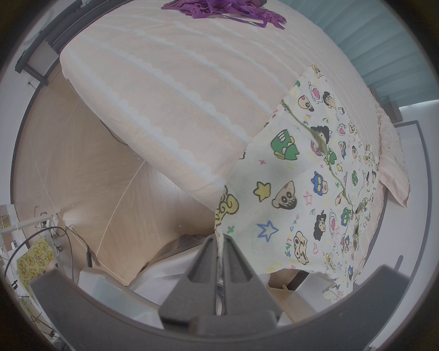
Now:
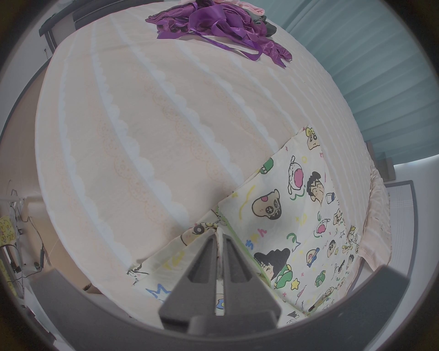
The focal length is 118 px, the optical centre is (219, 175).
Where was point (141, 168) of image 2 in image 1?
[237, 84]
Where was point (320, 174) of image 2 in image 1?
[329, 93]
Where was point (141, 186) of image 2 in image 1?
[240, 92]
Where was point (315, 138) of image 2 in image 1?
[319, 71]
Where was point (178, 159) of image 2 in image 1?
[254, 79]
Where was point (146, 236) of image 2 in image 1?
[251, 118]
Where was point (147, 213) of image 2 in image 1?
[248, 105]
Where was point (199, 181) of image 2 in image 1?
[268, 89]
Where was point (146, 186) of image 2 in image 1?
[243, 91]
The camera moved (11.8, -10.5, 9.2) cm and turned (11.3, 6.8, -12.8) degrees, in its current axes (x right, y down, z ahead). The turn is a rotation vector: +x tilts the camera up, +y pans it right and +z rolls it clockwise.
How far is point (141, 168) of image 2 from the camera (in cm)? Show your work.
Match in image 1: (237, 84)
Lens distortion: too large to triangulate
Depth ≈ 10.8 cm
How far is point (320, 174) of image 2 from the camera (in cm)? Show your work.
Match in image 1: (329, 93)
Lens distortion: too large to triangulate
Depth ≈ 18.1 cm
